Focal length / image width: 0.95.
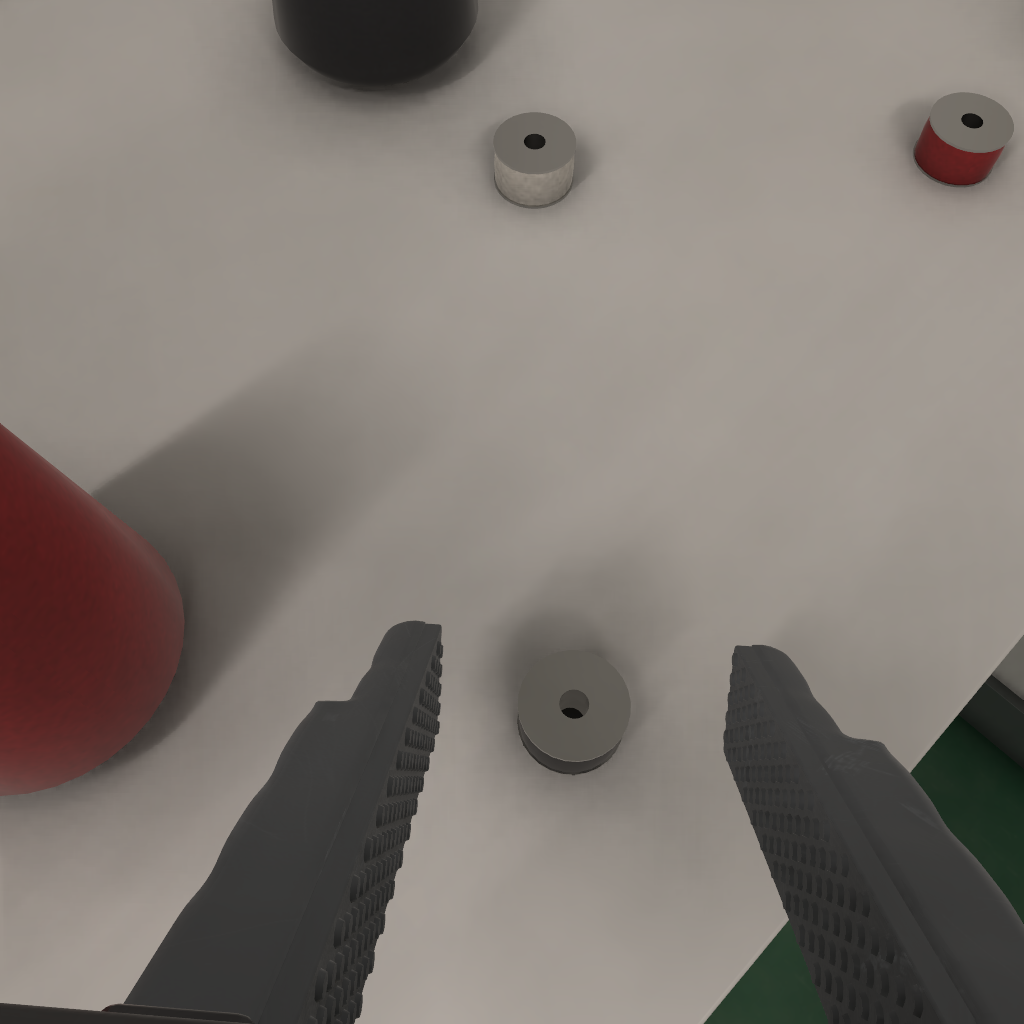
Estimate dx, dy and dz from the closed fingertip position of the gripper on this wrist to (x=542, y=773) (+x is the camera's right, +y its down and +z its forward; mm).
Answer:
(-7, 28, 37)

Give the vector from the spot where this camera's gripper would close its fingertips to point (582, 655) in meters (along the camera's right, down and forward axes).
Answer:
(0.002, -0.002, 0.034)

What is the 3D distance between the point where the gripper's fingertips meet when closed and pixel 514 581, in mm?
64

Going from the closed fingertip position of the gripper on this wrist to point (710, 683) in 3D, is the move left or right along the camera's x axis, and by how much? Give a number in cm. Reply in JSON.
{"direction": "right", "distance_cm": 3.6}

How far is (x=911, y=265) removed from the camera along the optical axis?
31.4cm

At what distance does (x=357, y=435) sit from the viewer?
0.934 ft

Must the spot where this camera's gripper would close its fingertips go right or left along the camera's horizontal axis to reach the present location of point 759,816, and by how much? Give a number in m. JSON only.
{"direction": "right", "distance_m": 0.028}

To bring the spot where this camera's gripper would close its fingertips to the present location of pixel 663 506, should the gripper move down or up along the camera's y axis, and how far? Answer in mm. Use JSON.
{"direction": "up", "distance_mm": 38}

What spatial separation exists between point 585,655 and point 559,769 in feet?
0.094

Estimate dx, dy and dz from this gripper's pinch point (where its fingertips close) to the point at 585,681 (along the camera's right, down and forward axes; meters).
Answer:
(0.003, 0.004, 0.031)

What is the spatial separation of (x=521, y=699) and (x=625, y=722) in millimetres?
25

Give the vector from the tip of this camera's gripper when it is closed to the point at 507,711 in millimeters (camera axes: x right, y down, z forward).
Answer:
(-16, 14, 44)

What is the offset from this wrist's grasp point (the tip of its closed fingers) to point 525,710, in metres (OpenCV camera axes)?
(-0.012, 0.010, 0.027)

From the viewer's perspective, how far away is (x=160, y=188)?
328mm

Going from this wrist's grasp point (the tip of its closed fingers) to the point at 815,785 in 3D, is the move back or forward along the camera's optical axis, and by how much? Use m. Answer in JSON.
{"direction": "back", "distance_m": 0.064}

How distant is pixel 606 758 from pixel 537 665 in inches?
1.16

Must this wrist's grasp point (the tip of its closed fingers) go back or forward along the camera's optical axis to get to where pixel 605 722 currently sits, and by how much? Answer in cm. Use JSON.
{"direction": "forward", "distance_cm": 2.6}

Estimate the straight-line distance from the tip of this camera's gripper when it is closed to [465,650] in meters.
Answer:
0.058

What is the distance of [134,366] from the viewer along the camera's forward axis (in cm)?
29.5

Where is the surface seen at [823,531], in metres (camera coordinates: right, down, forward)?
(0.087, 0.005, 0.271)
